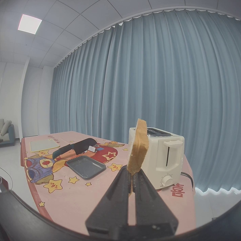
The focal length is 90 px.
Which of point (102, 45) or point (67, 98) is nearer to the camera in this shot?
point (102, 45)

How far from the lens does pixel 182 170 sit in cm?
27.0

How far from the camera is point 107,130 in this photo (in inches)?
54.71

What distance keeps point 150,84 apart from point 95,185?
1.110 meters

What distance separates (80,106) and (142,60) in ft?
4.717

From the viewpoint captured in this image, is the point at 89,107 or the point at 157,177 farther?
the point at 89,107

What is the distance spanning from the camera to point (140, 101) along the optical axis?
1.071 m

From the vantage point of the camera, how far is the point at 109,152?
0.493 meters

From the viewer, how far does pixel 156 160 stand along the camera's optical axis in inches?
7.68

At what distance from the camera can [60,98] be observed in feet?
7.863

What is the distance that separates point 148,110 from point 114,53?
1.132 m

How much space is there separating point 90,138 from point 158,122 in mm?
772

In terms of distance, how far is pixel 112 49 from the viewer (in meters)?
1.268

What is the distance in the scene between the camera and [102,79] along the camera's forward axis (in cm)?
138.8

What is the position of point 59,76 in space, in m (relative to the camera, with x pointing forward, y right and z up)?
(2.539, -2.095, 1.484)

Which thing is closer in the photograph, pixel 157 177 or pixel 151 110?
pixel 157 177

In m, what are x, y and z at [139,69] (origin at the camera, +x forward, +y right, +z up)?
(1.065, 0.238, 0.682)
